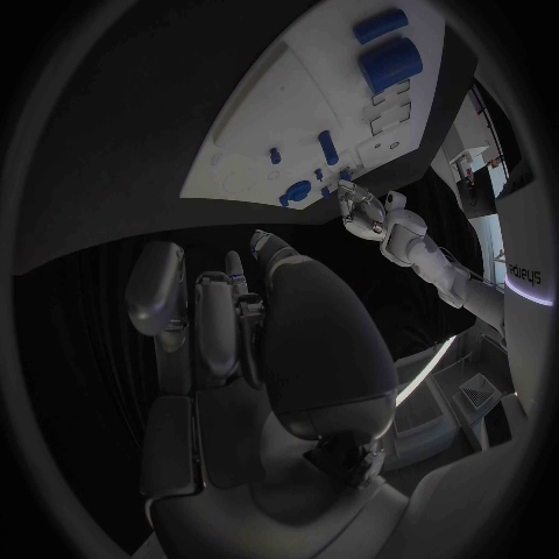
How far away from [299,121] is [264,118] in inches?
1.73

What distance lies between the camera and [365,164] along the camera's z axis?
0.949 ft

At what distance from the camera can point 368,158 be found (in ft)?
0.88

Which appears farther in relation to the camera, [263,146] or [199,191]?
[199,191]

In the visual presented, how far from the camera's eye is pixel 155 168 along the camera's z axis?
14.1 centimetres

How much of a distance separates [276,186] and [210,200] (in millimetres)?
136

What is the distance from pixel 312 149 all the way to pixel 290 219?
1.265 ft

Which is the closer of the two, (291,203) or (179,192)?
(179,192)

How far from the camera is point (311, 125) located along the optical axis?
15.2 centimetres

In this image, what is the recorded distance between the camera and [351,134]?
19.5 centimetres

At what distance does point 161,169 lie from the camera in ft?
0.48

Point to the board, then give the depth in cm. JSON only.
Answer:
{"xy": [280, 105], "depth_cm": 11.7}

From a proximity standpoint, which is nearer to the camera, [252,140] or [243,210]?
[252,140]

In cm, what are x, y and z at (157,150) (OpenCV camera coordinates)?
(-13.3, -11.6, 12.3)

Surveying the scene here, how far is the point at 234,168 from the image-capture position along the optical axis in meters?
0.20

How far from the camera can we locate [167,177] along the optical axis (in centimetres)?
16.5

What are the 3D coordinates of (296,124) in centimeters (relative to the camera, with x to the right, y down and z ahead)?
(2.4, -14.3, 14.5)

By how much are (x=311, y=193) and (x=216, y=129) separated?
0.32 metres
